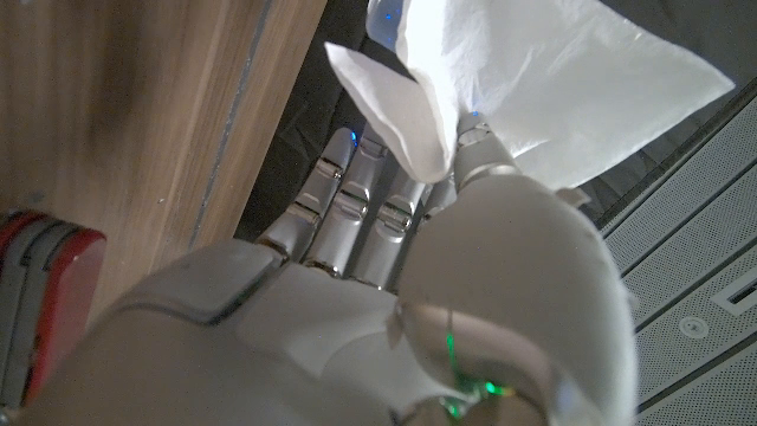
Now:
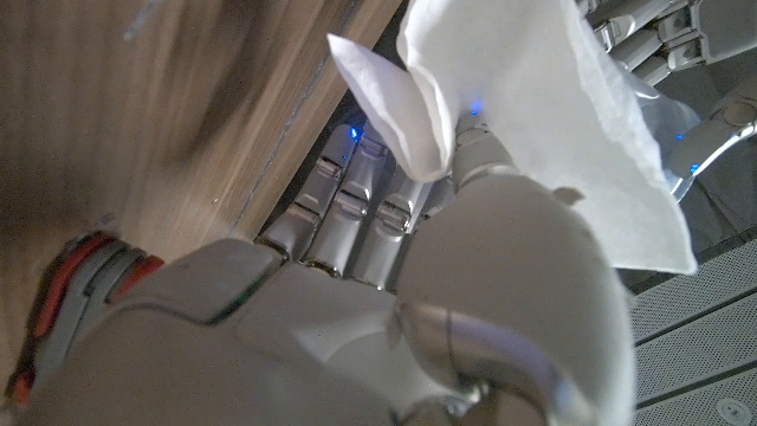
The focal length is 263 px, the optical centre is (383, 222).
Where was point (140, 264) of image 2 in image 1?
[75, 236]
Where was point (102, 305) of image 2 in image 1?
[42, 274]
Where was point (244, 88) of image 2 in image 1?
[162, 75]
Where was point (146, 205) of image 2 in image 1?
[79, 191]
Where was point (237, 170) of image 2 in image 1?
[179, 169]
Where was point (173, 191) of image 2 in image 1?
[107, 180]
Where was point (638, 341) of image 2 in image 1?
hidden
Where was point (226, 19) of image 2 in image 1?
out of view
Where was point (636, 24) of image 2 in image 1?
out of view
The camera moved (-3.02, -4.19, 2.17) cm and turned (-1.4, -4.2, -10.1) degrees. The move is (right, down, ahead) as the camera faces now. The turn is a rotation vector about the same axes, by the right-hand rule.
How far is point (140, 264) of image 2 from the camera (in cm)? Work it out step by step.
Same point in image 1: (75, 236)
Lens distortion: small
Without the rotation = (75, 236) rotated by (1.4, 4.2, 10.1) degrees = (119, 180)
Shift in y = 180 − 264 = -84 px
Pixels from centre = 180 − 222 = -42 px
Depth = (focal length × move down − pixels from centre × move ahead) / shift = (263 × (-4.19) − (-42) × 2.17) / (-84) = (-1101.97 − (-91.14)) / (-84) = -1010.83 / (-84) = 12.0 cm
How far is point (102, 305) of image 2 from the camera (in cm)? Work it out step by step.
Same point in image 1: (42, 274)
Lens distortion: small
Without the rotation = (42, 274) rotated by (1.4, 4.2, 10.1) degrees = (87, 210)
Shift in y = 210 − 305 = -95 px
Pixels from centre = 210 − 222 = -12 px
Depth = (focal length × move down − pixels from centre × move ahead) / shift = (263 × (-4.19) − (-12) × 2.17) / (-95) = (-1101.97 − (-26.04)) / (-95) = -1075.93 / (-95) = 11.3 cm
